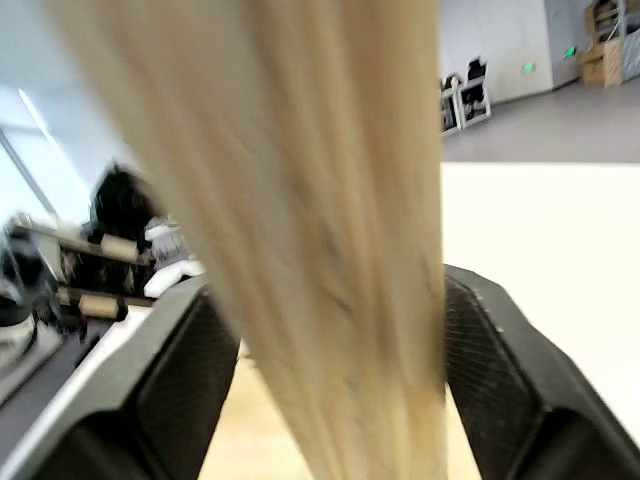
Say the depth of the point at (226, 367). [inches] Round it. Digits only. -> 3
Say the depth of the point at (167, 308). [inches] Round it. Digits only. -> 3
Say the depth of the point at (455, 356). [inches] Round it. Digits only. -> 3
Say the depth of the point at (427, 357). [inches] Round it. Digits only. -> 3
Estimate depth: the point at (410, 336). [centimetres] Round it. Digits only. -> 7
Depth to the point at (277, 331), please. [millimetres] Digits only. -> 65
